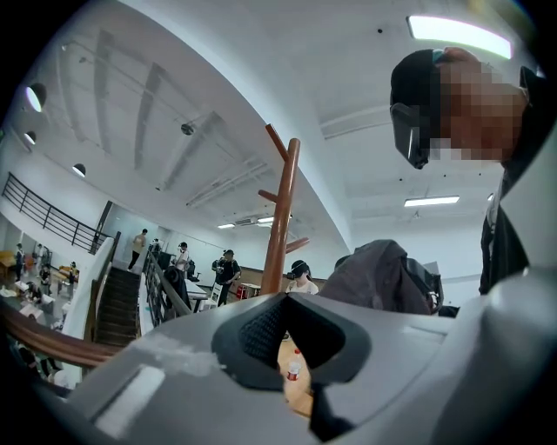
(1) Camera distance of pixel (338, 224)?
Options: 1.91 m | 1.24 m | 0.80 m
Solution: 1.91 m
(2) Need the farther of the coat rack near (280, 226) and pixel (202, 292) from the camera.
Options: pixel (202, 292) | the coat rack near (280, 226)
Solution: pixel (202, 292)
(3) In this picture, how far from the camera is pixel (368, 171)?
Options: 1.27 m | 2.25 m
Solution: 2.25 m
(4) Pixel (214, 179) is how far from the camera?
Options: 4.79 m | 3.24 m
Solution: 3.24 m
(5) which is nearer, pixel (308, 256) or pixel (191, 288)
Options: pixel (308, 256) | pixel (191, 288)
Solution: pixel (191, 288)
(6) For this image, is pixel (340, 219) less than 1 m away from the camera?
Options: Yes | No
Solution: No
